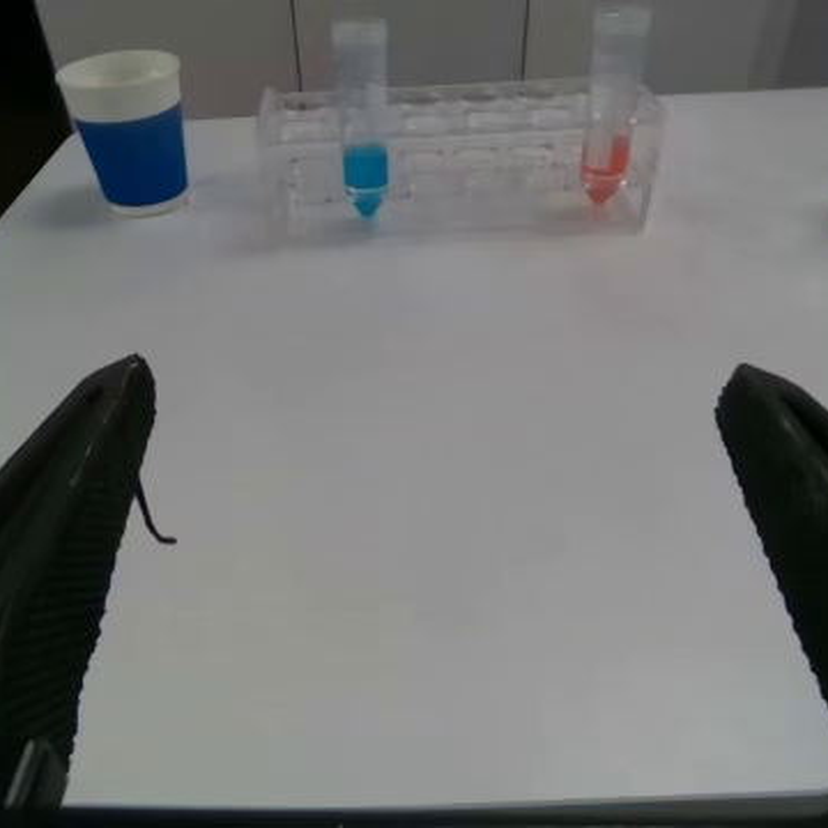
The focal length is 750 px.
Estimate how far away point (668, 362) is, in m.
0.36
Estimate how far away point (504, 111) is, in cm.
46.2
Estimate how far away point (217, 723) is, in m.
0.23
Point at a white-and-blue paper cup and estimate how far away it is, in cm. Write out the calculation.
Position in the image: (120, 83)
Endpoints: (116, 54), (129, 214)
Size in the image = sqrt((129 - 116)^2 + (214 - 54)^2) = 161 px
Physical size: about 10.5 cm
Distance from the camera = focal length * physical size / size in the image = 750 * 10.5 / 161 = 48.9 cm
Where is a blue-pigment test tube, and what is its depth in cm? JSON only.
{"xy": [362, 35], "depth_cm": 41.4}
